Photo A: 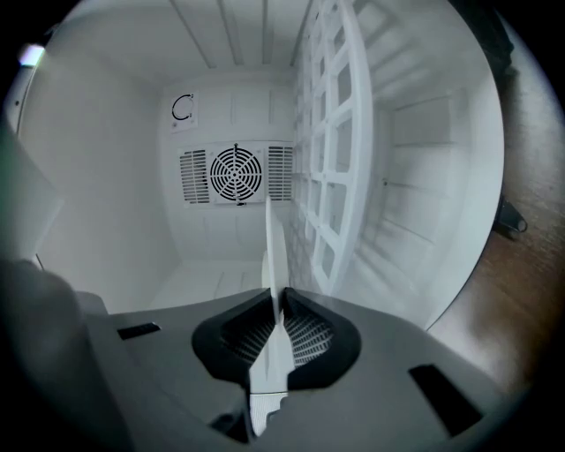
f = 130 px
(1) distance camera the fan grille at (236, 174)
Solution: Approximately 7.4 in.
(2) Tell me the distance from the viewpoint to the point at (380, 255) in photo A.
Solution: Approximately 8.5 in.
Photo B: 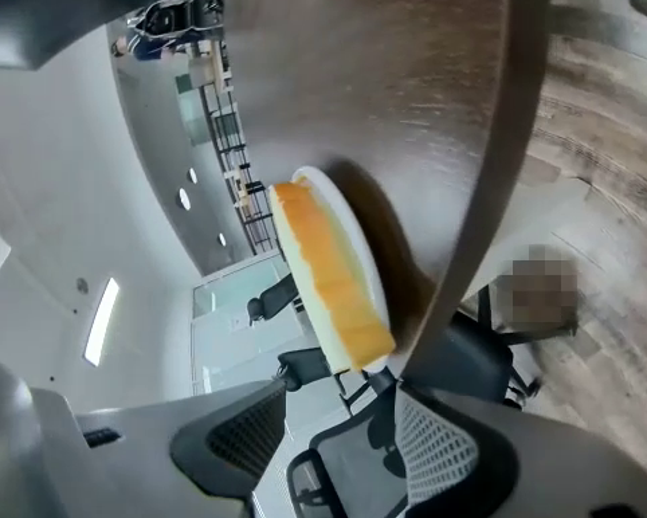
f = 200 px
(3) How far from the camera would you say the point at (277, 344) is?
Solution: Approximately 98.8 in.
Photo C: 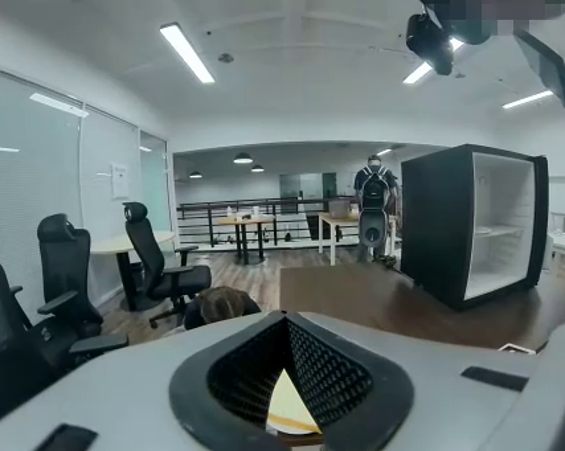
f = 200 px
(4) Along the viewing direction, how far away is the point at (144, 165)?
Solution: Approximately 112.0 in.
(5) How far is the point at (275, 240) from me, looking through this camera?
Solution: Approximately 158.4 in.
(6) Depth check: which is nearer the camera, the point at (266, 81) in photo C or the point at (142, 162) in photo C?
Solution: The point at (142, 162) in photo C.
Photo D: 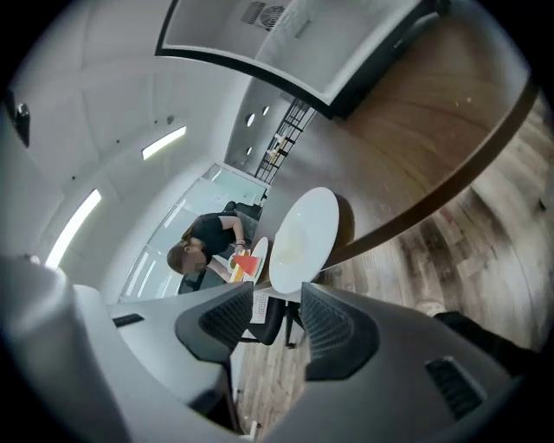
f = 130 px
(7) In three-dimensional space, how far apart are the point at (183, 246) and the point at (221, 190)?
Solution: Approximately 117.6 in.
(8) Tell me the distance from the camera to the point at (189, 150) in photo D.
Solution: Approximately 134.2 in.
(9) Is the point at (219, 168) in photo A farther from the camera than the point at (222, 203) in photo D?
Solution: No.
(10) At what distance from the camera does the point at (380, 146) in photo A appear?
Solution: Approximately 7.5 in.
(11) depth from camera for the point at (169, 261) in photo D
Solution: Approximately 26.0 in.
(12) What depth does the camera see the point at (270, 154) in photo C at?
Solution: Approximately 214.8 in.
